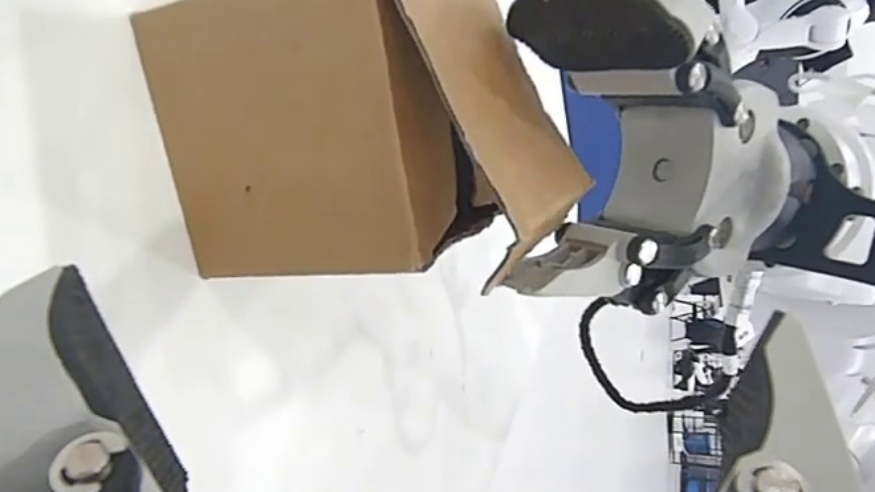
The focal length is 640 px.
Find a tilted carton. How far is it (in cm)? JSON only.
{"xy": [287, 134], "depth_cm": 17.4}
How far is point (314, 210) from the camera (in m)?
0.180
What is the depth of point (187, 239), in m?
0.199
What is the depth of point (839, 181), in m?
0.257
